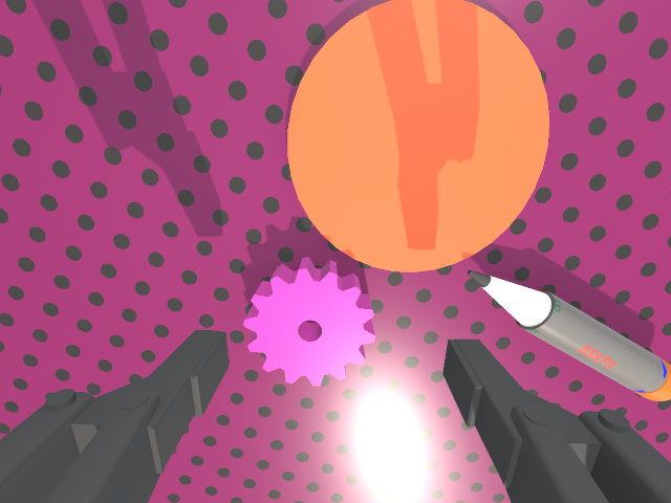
Less than 2 inches between the lens and the coaster at (418, 133)?
no

Less than 2.8 inches between the lens and the gear at (309, 340)?
no

Less than 8.6 inches between the lens and the marker at (582, 336)?
yes

Less than 2 inches between the lens and point (317, 93)?
no

Less than 5 inches between the lens and point (404, 2)?
yes

